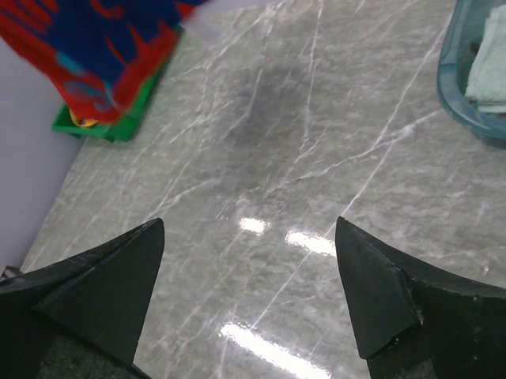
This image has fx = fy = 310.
> Does the TCP fall short of the towel seen at <485, 90> after 9 cm along its heading?
1) No 2) Yes
2
> side-to-side offset of the towel seen at <485, 90> from fingertips
1) left by 23.1 cm 2) right by 23.1 cm
2
